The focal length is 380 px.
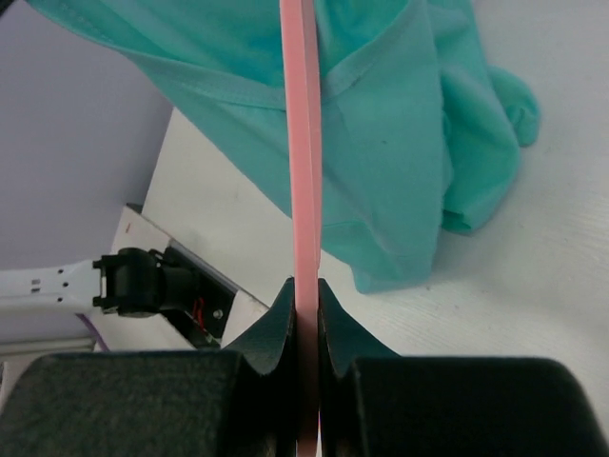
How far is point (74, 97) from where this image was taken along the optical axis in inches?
25.01

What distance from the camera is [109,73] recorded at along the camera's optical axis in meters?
0.660

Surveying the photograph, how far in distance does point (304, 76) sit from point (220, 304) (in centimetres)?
47.3

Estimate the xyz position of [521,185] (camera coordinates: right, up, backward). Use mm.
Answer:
(187, 44, -331)

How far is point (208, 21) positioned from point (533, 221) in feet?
0.972

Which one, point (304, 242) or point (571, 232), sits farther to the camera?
point (571, 232)

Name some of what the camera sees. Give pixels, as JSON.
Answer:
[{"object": "hanger", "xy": [303, 143]}]

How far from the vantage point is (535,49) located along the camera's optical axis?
0.338 metres

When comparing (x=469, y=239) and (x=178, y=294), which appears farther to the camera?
(x=178, y=294)

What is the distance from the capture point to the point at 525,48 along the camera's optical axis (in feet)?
1.126

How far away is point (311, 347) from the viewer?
0.347ft

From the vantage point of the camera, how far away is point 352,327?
9.7 centimetres

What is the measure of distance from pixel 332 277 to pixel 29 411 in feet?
1.362

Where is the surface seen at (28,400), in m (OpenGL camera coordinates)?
(-0.025, -0.014, -0.032)

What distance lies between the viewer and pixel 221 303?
0.540m

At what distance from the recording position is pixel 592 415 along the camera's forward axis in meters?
0.031

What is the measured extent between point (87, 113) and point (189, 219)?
0.270 metres

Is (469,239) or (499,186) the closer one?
(499,186)
